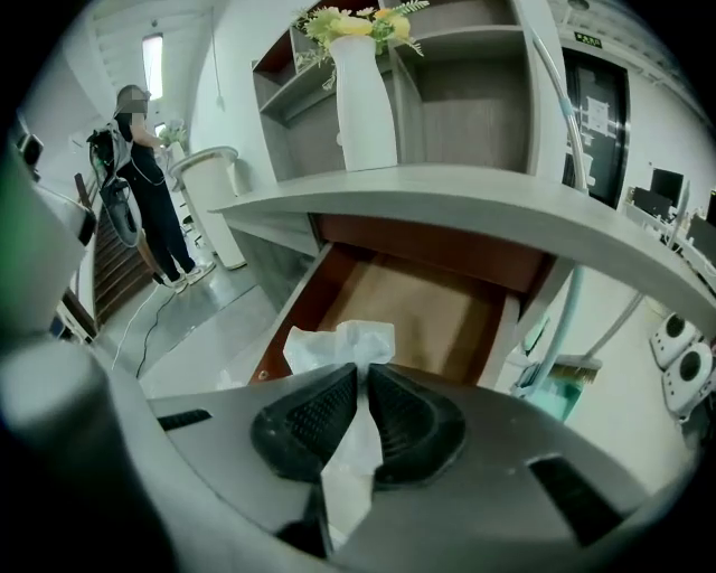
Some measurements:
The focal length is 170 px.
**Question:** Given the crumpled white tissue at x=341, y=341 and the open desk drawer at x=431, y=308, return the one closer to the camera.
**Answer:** crumpled white tissue

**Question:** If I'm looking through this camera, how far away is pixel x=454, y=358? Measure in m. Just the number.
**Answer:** 0.139

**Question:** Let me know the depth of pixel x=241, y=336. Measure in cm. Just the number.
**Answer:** 83.7

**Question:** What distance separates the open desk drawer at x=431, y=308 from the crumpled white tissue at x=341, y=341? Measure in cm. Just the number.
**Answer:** 10.5

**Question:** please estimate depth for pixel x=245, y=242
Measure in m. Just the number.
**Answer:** 0.629

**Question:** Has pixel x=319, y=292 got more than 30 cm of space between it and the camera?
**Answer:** No

